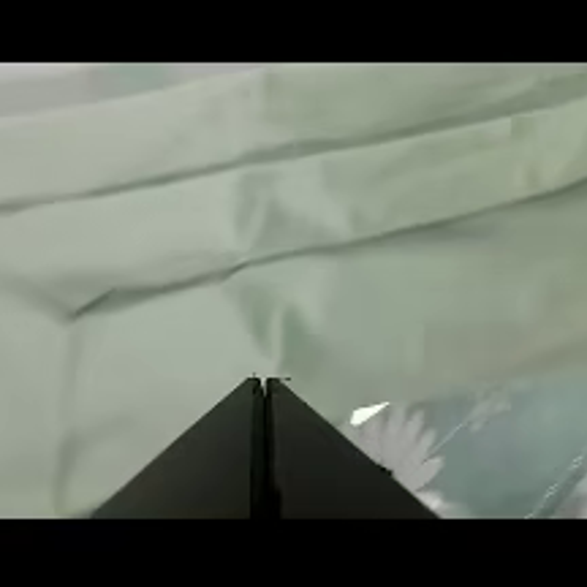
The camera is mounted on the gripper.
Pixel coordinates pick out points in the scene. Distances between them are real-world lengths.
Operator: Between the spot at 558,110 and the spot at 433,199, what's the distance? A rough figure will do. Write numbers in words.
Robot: fifteen centimetres
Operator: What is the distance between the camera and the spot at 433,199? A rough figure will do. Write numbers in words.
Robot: forty centimetres
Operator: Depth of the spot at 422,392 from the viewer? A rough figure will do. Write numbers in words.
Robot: forty-one centimetres
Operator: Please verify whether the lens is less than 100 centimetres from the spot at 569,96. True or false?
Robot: true
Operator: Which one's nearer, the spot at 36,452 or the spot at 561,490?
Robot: the spot at 36,452
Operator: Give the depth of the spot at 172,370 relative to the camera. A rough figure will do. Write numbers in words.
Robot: thirty centimetres
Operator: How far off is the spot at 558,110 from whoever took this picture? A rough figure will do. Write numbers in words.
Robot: forty-seven centimetres
